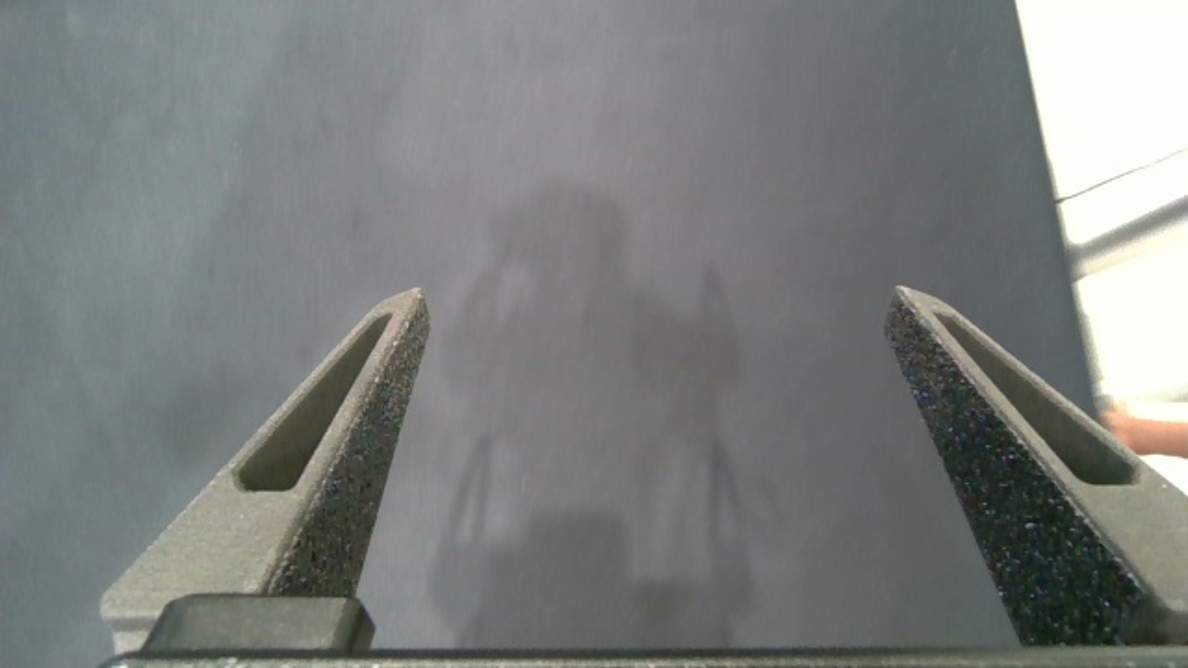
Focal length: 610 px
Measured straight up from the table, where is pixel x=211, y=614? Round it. 0.19m
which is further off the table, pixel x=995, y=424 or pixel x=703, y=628 Pixel x=995, y=424
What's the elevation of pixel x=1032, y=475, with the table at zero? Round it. 0.19m
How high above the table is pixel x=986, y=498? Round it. 0.17m
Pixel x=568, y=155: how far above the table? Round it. 0.00m
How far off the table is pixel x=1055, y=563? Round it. 0.19m
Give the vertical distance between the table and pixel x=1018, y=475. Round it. 0.18m
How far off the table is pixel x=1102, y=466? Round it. 0.19m
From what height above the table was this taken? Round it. 0.26m
